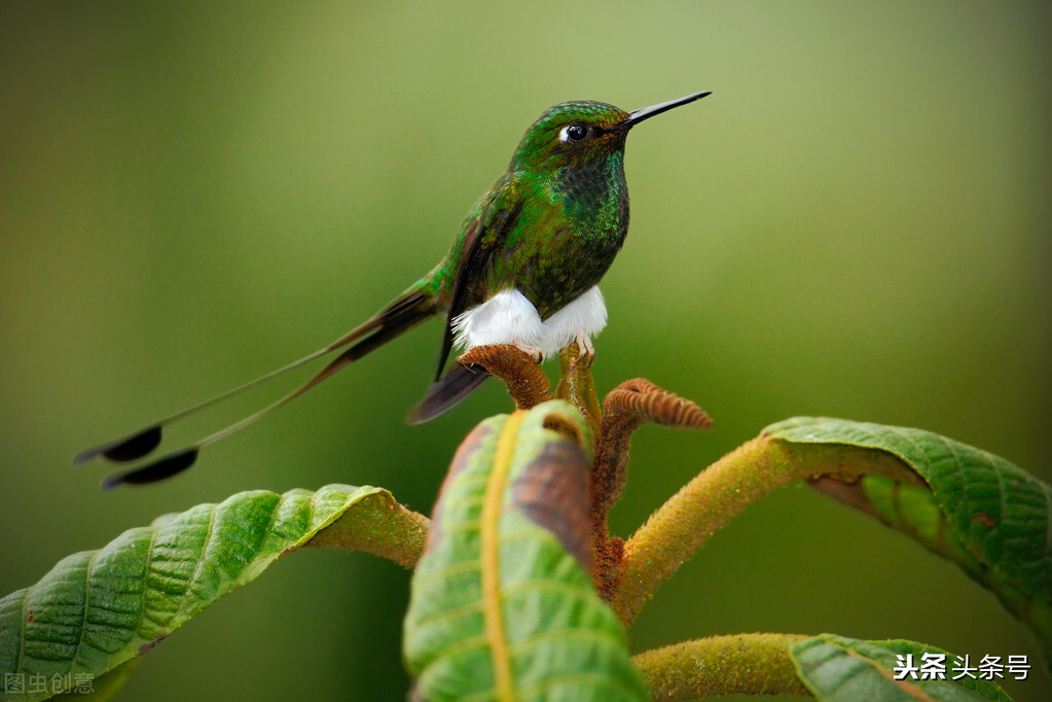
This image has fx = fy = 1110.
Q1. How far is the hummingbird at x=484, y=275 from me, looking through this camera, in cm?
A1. It's roughly 19.7 cm from the lens.

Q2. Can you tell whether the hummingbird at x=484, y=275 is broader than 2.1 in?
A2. No

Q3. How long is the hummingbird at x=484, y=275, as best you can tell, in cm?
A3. It measures roughly 12.4 cm.

